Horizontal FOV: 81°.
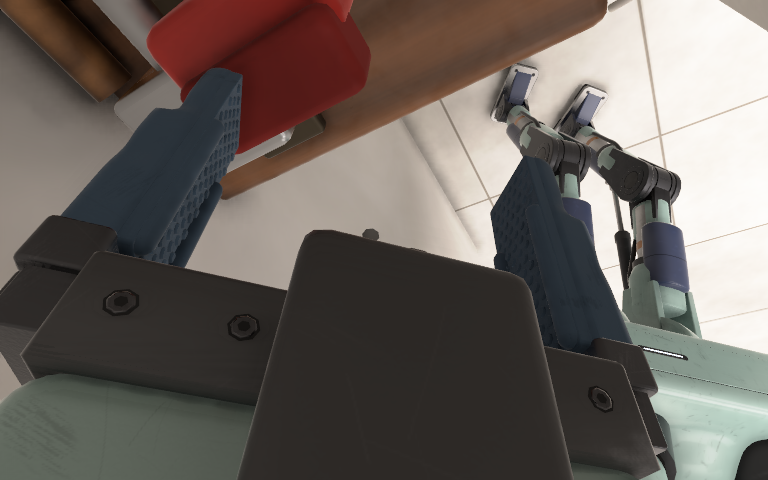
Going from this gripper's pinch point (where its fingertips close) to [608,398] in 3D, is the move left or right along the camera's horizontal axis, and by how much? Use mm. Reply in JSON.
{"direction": "right", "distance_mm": 40}

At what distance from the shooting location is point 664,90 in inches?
45.88

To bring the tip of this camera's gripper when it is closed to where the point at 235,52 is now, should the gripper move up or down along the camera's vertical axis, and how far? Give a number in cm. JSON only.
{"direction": "up", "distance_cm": 3.5}

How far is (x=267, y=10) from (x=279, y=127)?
4.0 centimetres

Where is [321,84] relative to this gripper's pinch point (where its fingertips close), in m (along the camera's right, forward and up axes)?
(-0.020, 0.002, 0.024)

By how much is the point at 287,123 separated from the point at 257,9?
0.128 feet

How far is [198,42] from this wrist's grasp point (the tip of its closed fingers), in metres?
0.074

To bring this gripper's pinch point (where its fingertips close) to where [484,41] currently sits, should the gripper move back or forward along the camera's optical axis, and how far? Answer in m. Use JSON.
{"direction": "forward", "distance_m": 0.198}

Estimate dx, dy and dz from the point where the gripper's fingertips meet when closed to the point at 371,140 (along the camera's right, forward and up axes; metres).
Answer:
(-0.026, 0.822, 0.187)

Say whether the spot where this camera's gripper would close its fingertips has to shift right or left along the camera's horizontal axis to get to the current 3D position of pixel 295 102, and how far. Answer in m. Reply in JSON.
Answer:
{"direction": "left", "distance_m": 0.031}

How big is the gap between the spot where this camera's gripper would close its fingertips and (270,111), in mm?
45

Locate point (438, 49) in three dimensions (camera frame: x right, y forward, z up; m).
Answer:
(0.044, 0.360, 0.153)

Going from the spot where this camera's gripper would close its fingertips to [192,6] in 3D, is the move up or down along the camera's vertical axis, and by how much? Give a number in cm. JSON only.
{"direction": "up", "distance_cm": 4.8}

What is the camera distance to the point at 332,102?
0.535 ft

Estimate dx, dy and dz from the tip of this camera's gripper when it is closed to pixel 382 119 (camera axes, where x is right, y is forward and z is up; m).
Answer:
(0.000, 0.251, 0.079)

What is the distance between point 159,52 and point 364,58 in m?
0.073

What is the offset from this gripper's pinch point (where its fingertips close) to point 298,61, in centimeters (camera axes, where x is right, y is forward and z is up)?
(-2.8, -0.3, 3.0)

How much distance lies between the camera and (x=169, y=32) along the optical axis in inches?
6.13

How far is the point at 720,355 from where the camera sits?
54.9 centimetres

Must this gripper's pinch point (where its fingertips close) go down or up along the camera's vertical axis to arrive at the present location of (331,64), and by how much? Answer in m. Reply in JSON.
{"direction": "up", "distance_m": 0.029}
